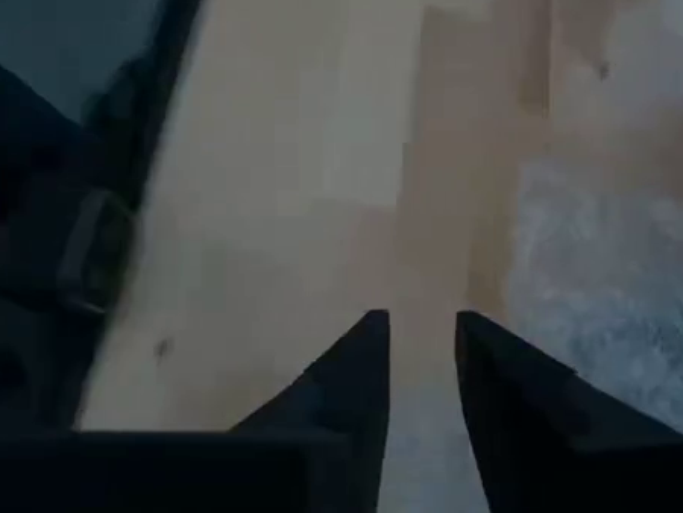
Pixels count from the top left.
Tell me the sideways distance I'd have to cover to line up with the wrap seen at <676, 307>. (Unit: centimeters) Return JSON. Count right as positive.

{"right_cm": 15.7}

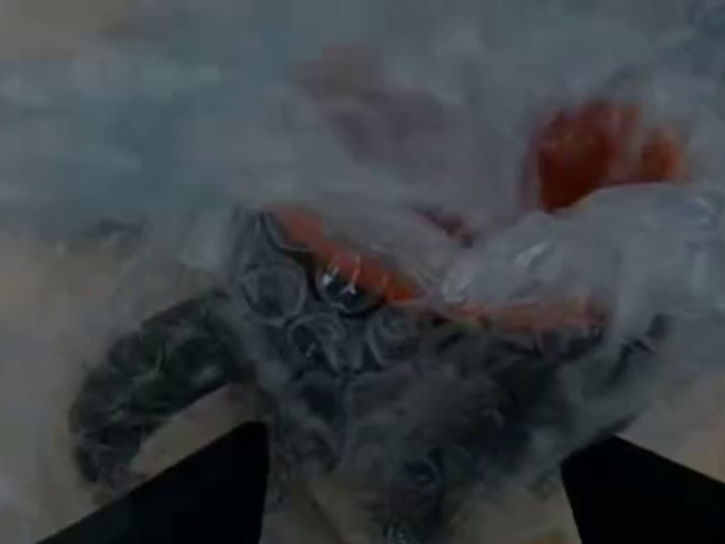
Tell me the sideways distance I'd have to cover to line up with the mug seen at <371, 377>. (Unit: centimeters) Return JSON. Positive means right.

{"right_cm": -0.8}

